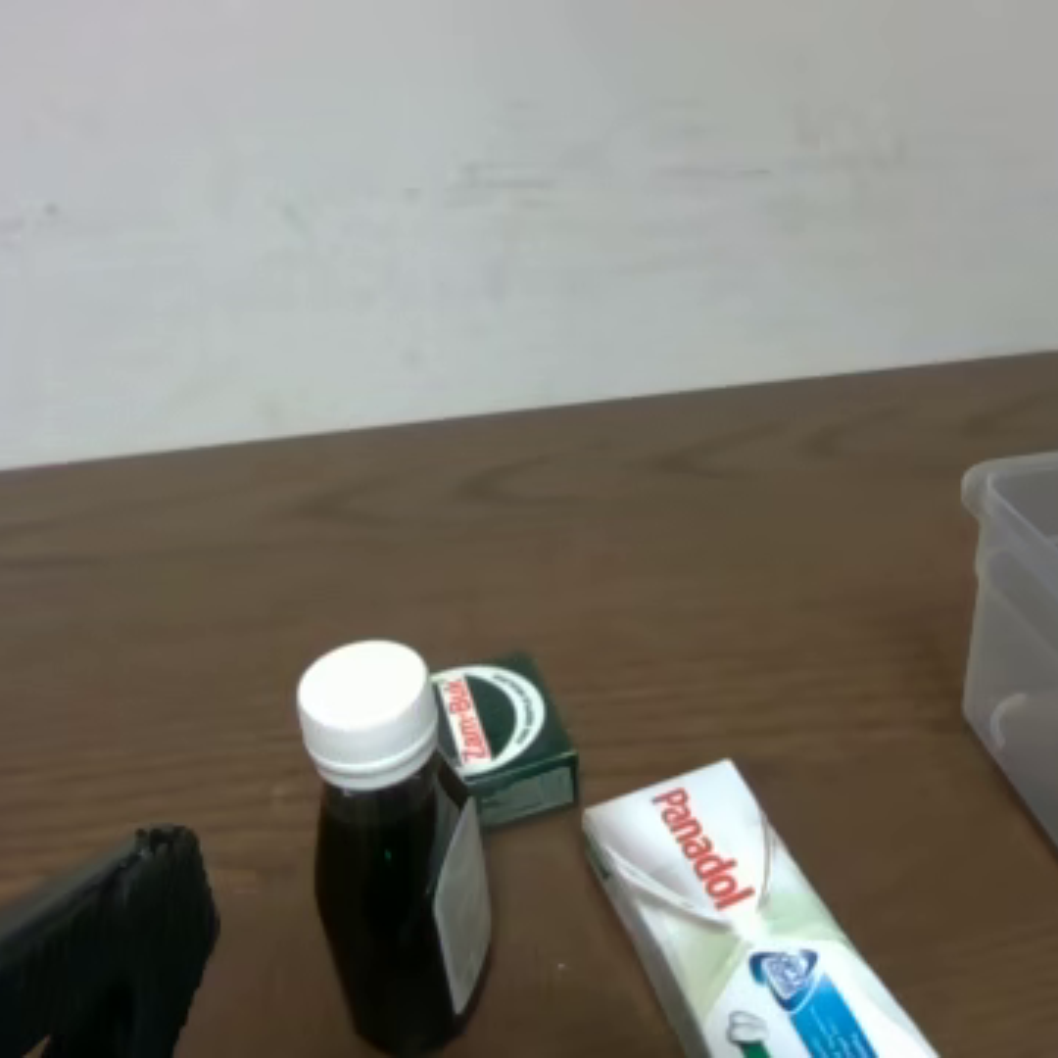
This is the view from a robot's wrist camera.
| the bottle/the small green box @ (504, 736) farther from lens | small green box |
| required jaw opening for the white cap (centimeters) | 2.7 |
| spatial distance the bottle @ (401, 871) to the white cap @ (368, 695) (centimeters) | 4.4 |
